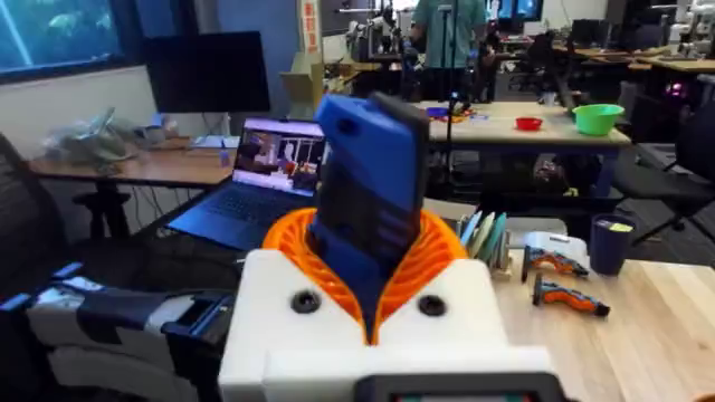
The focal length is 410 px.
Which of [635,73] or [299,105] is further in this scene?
[635,73]

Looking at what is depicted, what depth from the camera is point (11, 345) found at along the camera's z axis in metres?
0.440

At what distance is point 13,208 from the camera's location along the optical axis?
152.5 cm

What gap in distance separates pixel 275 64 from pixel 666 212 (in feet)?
10.215

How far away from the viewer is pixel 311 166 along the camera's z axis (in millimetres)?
1087

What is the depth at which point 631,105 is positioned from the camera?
14.938ft

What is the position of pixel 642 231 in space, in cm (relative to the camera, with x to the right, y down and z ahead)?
(195.3, 25.8, 284.0)

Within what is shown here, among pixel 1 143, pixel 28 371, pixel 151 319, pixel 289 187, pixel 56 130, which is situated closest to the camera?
pixel 151 319

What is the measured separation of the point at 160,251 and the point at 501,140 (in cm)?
223.2

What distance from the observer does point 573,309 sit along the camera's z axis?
0.711 metres

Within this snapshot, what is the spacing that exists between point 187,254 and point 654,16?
6116 millimetres

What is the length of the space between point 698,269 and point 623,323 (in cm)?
28.2

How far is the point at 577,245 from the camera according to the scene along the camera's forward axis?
2.960 ft

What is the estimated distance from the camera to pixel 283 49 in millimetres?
2793

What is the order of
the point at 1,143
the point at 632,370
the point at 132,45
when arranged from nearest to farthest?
the point at 632,370
the point at 1,143
the point at 132,45

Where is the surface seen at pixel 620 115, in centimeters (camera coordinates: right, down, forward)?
(155.6, -47.9, 246.0)

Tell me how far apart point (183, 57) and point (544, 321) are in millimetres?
1844

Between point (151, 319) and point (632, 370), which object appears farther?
point (632, 370)

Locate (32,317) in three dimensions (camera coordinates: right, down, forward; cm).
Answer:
(-35.1, 13.1, 43.4)

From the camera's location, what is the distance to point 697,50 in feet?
15.389

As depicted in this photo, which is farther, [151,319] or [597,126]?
[597,126]

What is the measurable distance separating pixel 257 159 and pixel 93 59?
1.735 meters

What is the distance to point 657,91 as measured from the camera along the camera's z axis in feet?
15.804
